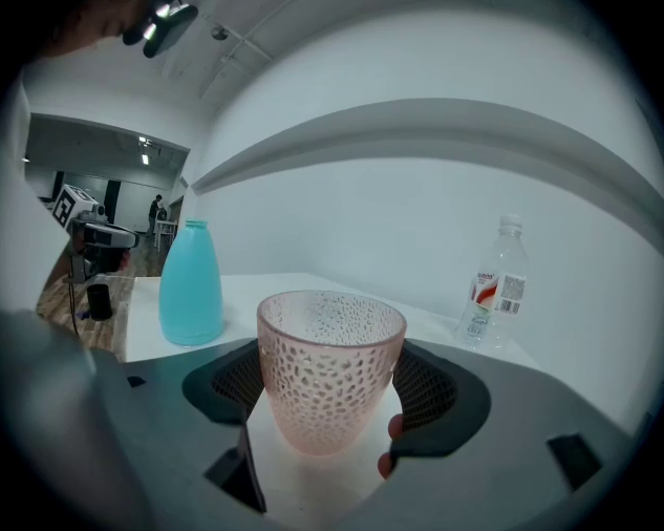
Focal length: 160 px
As seen in the photo, which lies farther from the camera: point 418,318 or the teal bottle-shaped container @ 191,285? point 418,318
In this picture, how far from the camera is point 239,333 in inches? 7.5
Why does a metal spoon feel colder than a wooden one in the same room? Metal conducts heat away from your hand faster than wood does, so it feels colder even at the same temperature.
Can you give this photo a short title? Gripper Reaching Around a Pink Cup
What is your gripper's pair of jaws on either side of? The jaws are on either side of a translucent pink cup.
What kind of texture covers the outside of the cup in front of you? It is covered in small, irregular dimples that look a bit like droplets or pebbles.
